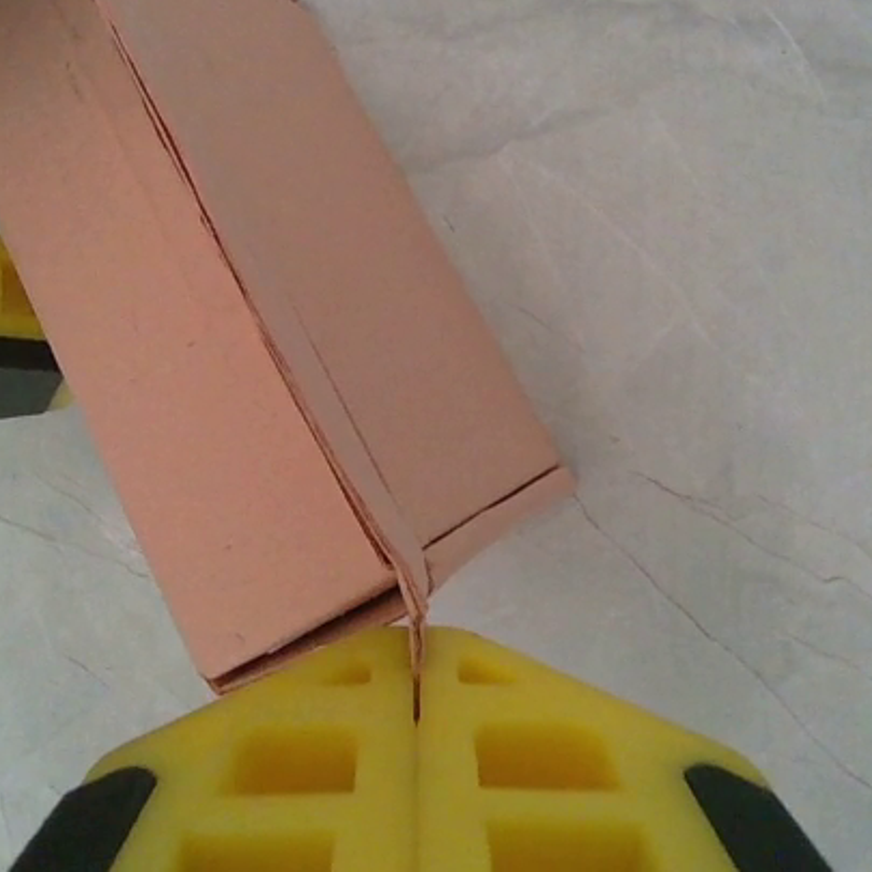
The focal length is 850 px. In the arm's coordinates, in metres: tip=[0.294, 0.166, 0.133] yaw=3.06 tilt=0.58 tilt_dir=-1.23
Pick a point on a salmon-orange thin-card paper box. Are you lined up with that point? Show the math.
Salmon-orange thin-card paper box: at (315, 429)
Spot straight below the gripper: (545, 530)
Gap right in the picture ≈ -0.014 m
Gap up in the picture ≈ 0.027 m
Picture right, in the arm's axes = (cos(yaw), sin(yaw)) = (cos(3.06), sin(3.06)) = (-0.997, 0.082)
Picture up, in the arm's axes = (-sin(yaw), cos(yaw)) = (-0.082, -0.997)
Move = gap right * picture right + gap up * picture up = -0.014 * (-0.997, 0.082) + 0.027 * (-0.082, -0.997) = (0.012, -0.028) m
Goal = tip + move = (0.294, 0.166) + (0.012, -0.028) = (0.306, 0.138) m
Length of the move = sqrt(0.012^2 + (-0.028)^2) = 0.030 m
Lined up (within 0.02 m)? 0.030 >= 0.02, so no
